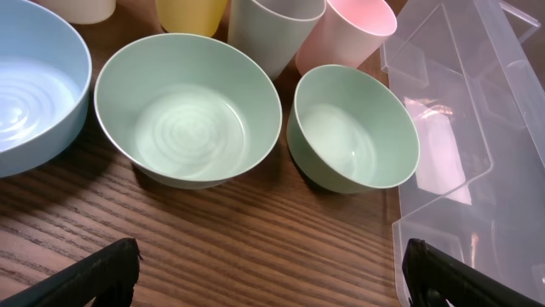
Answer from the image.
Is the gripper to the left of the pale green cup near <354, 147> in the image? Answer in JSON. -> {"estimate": true}
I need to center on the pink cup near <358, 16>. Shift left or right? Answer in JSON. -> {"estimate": "right"}
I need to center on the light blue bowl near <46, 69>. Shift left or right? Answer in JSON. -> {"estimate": "left"}
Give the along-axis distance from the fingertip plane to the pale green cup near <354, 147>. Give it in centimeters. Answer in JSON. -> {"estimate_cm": 17.4}
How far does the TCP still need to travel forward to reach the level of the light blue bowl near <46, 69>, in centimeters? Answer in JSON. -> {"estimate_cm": 13.5}
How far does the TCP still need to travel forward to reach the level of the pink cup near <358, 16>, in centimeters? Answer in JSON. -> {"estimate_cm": 22.9}
